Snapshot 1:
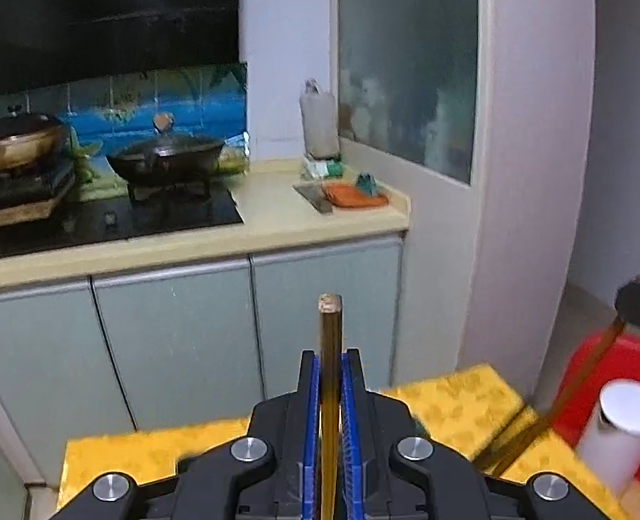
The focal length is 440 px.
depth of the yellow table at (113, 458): 488 mm
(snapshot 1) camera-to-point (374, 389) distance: 1260 mm
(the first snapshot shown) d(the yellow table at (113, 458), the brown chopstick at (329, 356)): 528 mm
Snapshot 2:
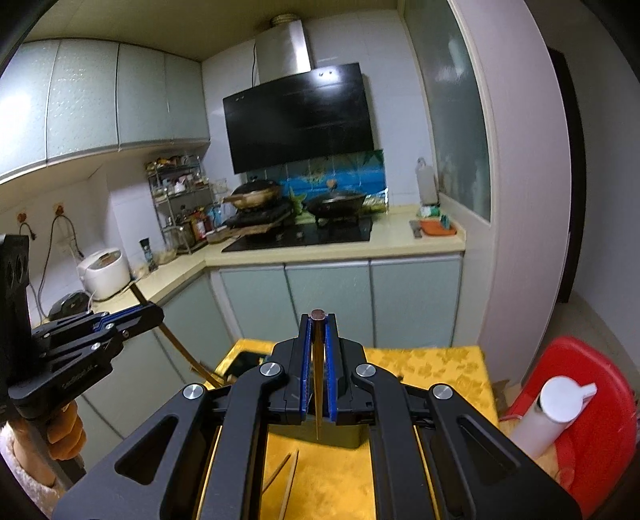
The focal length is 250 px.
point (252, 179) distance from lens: 1254 mm
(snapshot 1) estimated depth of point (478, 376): 650 mm
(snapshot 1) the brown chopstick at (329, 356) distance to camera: 106 mm
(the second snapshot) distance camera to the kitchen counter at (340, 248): 974 mm
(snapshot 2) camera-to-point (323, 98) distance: 1099 mm
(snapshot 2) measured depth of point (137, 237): 1108 mm
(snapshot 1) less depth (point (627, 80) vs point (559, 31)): point (559, 31)
